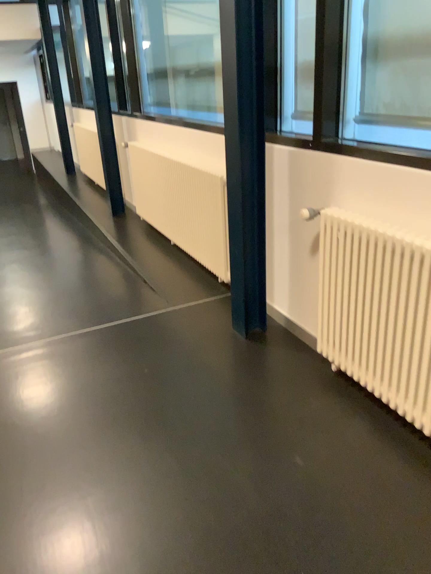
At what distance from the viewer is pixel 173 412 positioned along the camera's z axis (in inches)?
88.3

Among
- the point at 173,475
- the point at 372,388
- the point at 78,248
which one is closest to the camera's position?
the point at 173,475

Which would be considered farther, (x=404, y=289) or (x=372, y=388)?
(x=372, y=388)

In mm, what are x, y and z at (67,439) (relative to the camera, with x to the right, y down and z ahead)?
(-649, 700, 2109)

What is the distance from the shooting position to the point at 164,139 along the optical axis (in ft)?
13.7

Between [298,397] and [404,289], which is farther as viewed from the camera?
[298,397]

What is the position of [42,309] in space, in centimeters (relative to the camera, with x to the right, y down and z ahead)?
(-125, 21, 349)

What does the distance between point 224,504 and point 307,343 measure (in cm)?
121

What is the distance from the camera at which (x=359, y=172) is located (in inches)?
80.0

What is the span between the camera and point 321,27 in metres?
2.14

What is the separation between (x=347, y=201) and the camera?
2.14 metres

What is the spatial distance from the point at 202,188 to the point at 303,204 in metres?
1.10

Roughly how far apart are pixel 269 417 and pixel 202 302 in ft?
4.27

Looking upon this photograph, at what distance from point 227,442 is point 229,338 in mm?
905

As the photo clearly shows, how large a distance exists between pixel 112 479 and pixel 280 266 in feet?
4.95

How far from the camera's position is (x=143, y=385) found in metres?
2.46

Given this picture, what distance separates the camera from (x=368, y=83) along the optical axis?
2.19 metres

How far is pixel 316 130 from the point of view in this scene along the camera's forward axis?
2295 millimetres

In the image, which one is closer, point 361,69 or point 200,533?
point 200,533

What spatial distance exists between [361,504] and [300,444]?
358 mm

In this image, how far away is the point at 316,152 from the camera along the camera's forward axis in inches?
89.5

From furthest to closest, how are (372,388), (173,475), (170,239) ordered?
(170,239)
(372,388)
(173,475)

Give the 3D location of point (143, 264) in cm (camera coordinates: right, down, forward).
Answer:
(-61, -14, 409)
